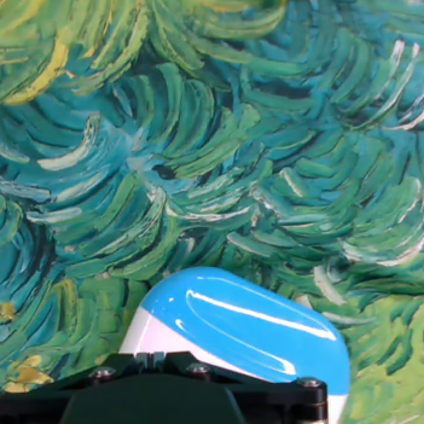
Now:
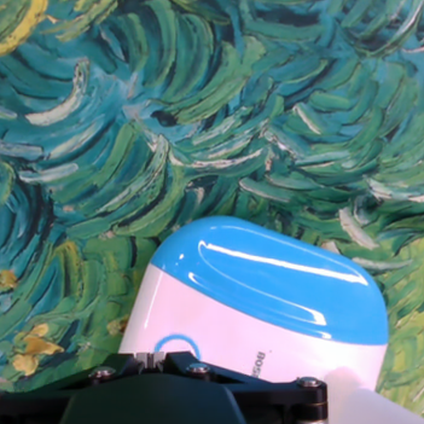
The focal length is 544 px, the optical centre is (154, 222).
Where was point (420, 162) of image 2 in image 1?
[390, 229]
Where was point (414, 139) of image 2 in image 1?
[386, 208]
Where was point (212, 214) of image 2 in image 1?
[199, 263]
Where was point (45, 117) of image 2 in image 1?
[55, 163]
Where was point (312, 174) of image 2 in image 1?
[292, 233]
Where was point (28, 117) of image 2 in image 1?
[39, 162]
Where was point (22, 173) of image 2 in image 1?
[29, 213]
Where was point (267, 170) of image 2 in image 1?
[253, 227]
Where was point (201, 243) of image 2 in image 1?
[189, 291]
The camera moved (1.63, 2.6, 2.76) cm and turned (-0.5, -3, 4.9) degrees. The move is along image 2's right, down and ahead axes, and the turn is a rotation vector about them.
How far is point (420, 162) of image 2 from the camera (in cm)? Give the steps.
Match in image 1: (390, 229)
Lens distortion: small
With the camera's turn undone = (390, 229) rotated by (0.5, 3, -4.9) degrees = (424, 202)
Shift in y = 202 - 162 = 40 px
Pixels from centre = 202 - 222 = -20 px
Depth = (focal length × move down - pixels from centre × move ahead) / shift = (544 × 2.6 - (-20) × 2.76) / 40 = (1414.4 - (-55.2)) / 40 = 1469.6 / 40 = 36.7 cm
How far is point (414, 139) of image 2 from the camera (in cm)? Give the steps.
Match in image 1: (386, 208)
Lens distortion: small
With the camera's turn undone = (386, 208) rotated by (0.5, 3, -4.9) degrees = (418, 181)
Shift in y = 181 - 139 = 42 px
Pixels from centre = 181 - 222 = -41 px
Depth = (focal length × move down - pixels from centre × move ahead) / shift = (544 × 2.6 - (-41) × 2.76) / 42 = (1414.4 - (-113.16)) / 42 = 1527.56 / 42 = 36.4 cm
